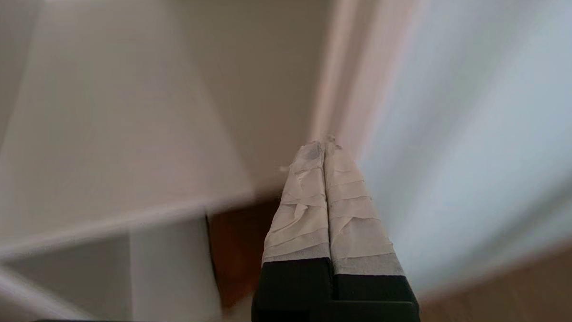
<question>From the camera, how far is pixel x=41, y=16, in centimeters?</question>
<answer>43.8 centimeters</answer>
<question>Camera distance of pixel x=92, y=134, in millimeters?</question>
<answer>360 millimeters</answer>
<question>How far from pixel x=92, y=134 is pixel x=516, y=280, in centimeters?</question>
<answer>106.1 centimeters</answer>
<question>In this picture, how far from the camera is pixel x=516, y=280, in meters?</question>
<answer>0.849 meters</answer>
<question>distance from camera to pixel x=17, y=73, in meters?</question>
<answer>0.356 meters</answer>
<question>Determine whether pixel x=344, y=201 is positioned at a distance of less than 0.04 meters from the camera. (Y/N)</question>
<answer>N</answer>
